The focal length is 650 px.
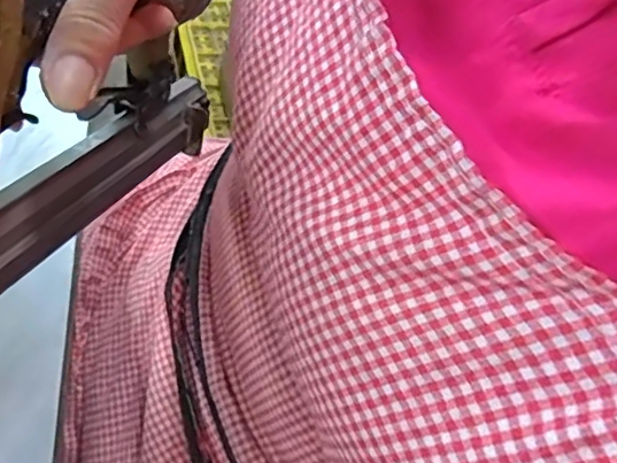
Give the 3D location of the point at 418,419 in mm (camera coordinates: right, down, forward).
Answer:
(22, 41, 168)

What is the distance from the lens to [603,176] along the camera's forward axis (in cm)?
14.8

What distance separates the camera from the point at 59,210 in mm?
256

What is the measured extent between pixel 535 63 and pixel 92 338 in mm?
332

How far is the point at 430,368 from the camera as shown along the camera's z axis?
16.4 cm

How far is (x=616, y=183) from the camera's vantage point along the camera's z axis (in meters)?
0.15

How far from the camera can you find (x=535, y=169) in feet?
0.51

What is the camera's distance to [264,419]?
0.30 metres

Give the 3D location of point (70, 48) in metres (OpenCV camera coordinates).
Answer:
(-0.074, -0.057, 0.189)

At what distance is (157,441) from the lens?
1.164ft

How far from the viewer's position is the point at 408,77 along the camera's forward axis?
15.0 cm

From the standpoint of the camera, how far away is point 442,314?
0.529 ft

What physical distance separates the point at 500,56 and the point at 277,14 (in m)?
0.07

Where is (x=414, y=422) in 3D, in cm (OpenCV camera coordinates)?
(2.1, 4.2, 16.9)

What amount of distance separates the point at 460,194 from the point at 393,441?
62 mm
